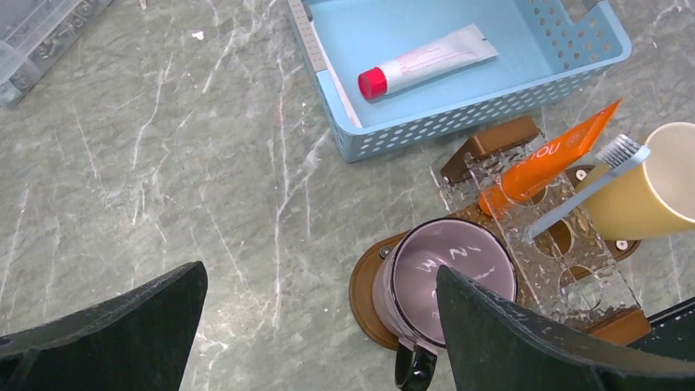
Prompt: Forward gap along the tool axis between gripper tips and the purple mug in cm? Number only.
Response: 10.8

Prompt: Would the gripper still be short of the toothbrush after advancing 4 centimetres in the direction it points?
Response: yes

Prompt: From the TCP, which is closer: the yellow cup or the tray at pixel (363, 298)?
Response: tray

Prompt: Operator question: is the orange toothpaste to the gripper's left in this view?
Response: no

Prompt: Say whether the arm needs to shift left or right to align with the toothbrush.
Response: right

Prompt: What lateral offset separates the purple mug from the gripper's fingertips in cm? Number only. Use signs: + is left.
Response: -7.5

